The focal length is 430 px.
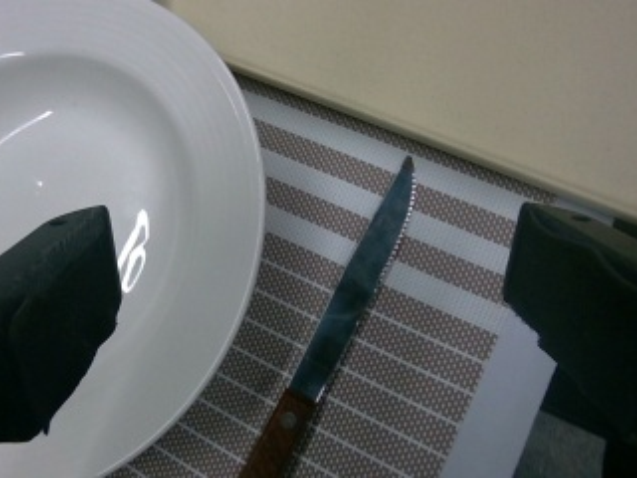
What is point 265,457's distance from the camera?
0.535 ft

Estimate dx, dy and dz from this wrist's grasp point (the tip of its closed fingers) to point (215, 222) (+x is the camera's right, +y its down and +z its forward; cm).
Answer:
(-3.9, -0.9, 5.1)

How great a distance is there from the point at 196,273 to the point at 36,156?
105mm

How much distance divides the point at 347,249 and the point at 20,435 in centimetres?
13.8

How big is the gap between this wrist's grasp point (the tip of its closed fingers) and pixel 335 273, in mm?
71

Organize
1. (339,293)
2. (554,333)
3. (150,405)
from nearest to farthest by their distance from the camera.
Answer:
(554,333) < (150,405) < (339,293)

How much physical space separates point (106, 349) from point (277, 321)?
73 millimetres

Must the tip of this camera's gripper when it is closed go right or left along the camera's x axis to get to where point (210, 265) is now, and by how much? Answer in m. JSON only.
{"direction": "left", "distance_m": 0.041}

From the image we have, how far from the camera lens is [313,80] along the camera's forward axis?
19.6 centimetres

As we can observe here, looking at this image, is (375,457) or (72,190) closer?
(375,457)

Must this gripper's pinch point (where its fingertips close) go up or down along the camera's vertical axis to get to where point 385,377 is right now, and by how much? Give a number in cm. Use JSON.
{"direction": "down", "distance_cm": 5.3}

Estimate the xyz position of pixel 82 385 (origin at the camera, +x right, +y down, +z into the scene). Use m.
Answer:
(-0.096, 0.060, 0.167)

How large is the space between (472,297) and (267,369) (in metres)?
0.087

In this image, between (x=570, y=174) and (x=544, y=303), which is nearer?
(x=544, y=303)

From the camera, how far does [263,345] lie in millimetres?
178

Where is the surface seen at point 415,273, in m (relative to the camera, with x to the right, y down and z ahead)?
(0.039, 0.014, 0.180)

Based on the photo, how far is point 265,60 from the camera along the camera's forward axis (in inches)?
7.84

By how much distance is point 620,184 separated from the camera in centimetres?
18.0

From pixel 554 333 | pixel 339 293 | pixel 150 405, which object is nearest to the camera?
pixel 554 333

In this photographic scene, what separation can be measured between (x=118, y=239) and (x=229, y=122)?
0.244ft

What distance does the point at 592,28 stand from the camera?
19.3cm

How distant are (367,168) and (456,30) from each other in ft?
0.243

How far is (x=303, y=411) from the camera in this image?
0.545 ft

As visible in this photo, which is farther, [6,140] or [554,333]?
[6,140]

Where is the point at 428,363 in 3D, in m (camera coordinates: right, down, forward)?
(0.043, 0.049, 0.174)

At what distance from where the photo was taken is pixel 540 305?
0.292 ft

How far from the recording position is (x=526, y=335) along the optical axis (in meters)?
0.175
